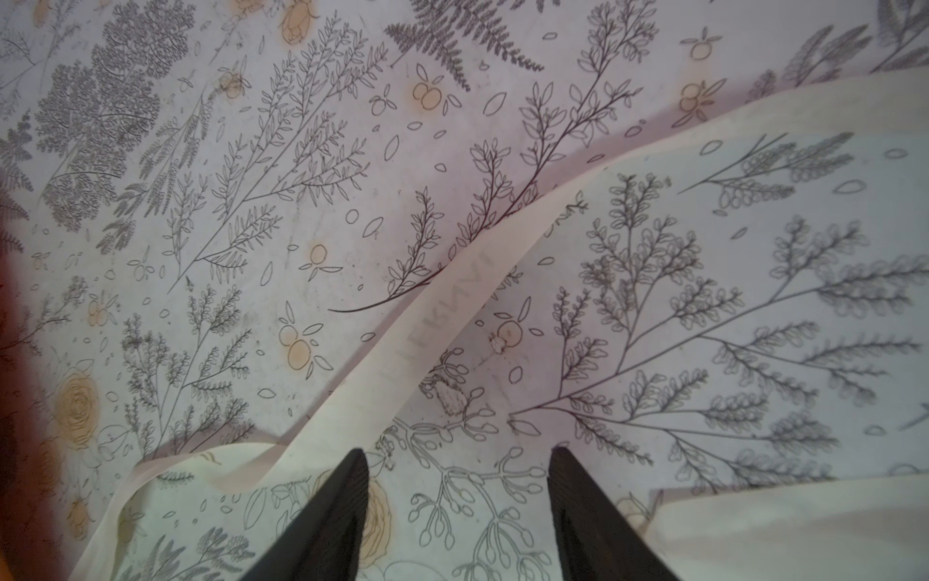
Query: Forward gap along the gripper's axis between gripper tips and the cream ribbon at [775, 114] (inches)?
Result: 1.9
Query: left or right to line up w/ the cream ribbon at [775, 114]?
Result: right
